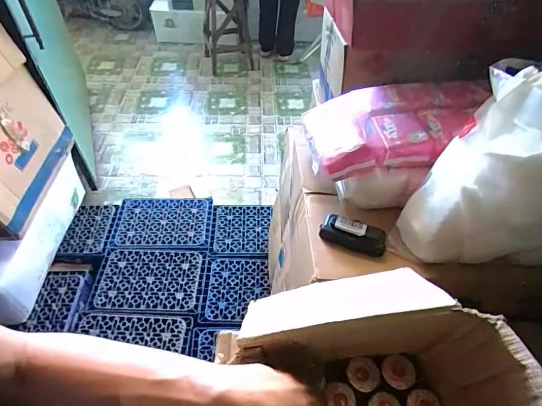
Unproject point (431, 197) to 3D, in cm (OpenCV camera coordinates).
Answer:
(24.2, -0.8, 53.4)

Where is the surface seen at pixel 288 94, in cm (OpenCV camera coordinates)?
(13.4, -85.0, 275.8)

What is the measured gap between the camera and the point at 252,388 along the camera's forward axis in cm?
32.4

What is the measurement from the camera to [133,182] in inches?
81.22

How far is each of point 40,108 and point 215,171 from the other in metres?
0.94

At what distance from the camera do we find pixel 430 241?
1.783ft

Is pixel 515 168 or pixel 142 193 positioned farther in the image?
pixel 142 193

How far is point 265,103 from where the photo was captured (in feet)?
8.88

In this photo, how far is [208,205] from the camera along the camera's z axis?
1.82m

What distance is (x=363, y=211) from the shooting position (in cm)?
67.8

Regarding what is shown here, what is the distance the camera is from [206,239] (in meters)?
1.70

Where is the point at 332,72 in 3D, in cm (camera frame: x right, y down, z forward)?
(16.2, -34.3, 92.6)

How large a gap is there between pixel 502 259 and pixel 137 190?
1.87 m

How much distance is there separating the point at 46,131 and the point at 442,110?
151.0 cm

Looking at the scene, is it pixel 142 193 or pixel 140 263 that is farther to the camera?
pixel 142 193

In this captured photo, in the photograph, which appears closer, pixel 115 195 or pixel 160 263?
pixel 160 263

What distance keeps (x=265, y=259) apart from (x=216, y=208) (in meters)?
0.39

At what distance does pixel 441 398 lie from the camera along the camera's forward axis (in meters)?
0.50

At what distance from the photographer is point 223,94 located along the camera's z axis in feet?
8.99

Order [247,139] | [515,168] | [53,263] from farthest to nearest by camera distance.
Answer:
1. [247,139]
2. [53,263]
3. [515,168]

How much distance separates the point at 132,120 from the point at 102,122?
0.651 feet

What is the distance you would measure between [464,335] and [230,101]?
8.058ft

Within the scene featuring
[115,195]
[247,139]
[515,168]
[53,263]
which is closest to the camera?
[515,168]
